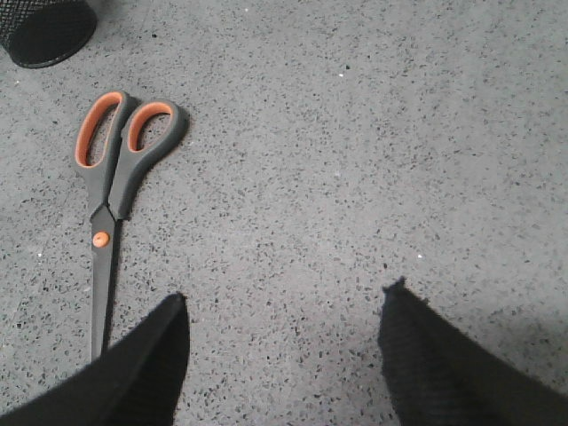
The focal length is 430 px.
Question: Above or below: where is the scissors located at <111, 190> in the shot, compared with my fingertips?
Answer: Above

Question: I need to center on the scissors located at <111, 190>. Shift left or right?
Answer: Left

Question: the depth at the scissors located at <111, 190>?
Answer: Around 0.287 meters

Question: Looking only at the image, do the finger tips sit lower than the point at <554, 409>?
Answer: No

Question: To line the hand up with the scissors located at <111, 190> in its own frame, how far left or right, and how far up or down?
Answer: Left by 0.114 meters and down by 0.021 meters

